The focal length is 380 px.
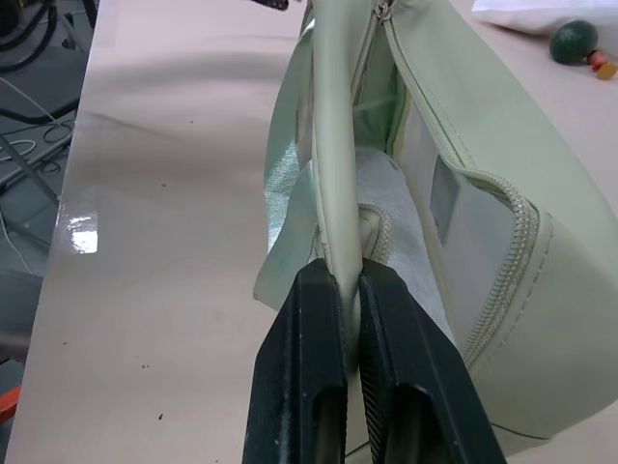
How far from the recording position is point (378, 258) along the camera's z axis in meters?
0.10

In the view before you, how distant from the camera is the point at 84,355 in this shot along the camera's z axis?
8.31 inches

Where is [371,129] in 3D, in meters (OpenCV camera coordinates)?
(0.032, -0.050, 0.186)

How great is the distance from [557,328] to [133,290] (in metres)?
0.23

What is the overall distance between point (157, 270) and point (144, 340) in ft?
0.17

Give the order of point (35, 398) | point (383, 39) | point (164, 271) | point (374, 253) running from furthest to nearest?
1. point (164, 271)
2. point (35, 398)
3. point (383, 39)
4. point (374, 253)

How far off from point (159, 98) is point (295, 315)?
388mm

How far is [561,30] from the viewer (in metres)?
0.56

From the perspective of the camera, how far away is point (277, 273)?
13.9 cm

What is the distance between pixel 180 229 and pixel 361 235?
0.21m

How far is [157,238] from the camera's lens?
27.0 centimetres

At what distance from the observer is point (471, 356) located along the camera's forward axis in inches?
3.40

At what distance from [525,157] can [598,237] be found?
0.107 feet

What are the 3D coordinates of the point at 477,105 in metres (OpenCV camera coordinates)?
(0.057, -0.042, 0.126)

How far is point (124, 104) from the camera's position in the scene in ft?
1.25

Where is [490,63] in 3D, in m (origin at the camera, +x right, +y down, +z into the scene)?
(0.067, -0.062, 0.139)

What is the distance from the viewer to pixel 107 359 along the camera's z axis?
21.0 centimetres

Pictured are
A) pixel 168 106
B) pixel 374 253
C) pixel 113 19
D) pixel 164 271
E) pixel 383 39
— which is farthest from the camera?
pixel 113 19

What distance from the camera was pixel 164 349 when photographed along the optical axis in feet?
0.71

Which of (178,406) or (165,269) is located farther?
(165,269)

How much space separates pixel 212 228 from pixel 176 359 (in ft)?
0.33

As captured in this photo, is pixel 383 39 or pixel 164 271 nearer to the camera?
pixel 383 39

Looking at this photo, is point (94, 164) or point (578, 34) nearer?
point (94, 164)
